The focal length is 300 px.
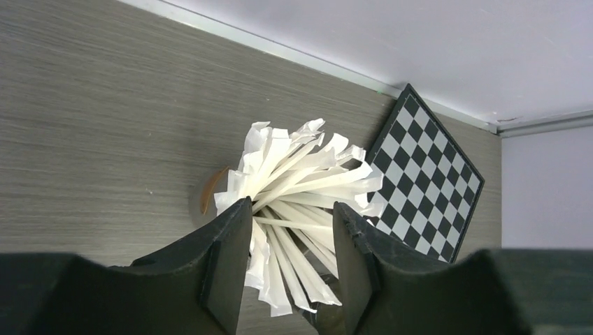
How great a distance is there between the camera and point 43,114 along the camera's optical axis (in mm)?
323

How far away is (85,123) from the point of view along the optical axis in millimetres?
342

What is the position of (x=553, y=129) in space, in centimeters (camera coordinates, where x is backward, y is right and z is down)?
(-72.8, 62.7, -9.8)

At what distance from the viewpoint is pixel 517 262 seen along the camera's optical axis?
34 mm

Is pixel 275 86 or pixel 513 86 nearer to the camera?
pixel 275 86

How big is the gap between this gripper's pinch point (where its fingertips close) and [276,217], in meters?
0.124

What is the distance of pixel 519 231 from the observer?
2.507 ft

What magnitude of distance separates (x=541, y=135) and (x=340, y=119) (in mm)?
586

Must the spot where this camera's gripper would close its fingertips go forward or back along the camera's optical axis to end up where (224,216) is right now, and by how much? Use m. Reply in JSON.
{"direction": "back", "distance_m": 0.034}

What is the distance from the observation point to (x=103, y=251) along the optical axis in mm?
342

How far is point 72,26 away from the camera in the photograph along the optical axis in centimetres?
34.2

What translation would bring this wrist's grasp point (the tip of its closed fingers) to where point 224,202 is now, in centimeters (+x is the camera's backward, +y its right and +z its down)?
(-4.8, -4.5, 0.4)

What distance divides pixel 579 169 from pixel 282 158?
798 millimetres

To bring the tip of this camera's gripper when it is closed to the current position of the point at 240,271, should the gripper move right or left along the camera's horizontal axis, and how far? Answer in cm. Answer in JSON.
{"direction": "left", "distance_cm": 1.9}

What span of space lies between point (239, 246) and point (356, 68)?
508mm

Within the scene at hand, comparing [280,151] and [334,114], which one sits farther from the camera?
[334,114]

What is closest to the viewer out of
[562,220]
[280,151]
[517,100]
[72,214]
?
[280,151]

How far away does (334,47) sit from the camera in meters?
0.496

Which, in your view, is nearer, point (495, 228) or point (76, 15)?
point (76, 15)

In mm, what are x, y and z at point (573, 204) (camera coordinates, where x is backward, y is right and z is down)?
(-684, 634, 80)

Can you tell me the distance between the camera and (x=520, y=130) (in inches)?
30.89

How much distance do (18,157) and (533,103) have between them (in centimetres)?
88.3

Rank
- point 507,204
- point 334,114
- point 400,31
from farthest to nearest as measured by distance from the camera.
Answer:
point 507,204, point 334,114, point 400,31

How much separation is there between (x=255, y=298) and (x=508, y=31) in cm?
51.6

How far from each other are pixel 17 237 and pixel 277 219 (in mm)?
274

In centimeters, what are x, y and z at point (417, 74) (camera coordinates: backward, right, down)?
(-56.4, 22.6, -17.9)

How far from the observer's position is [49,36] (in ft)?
1.085
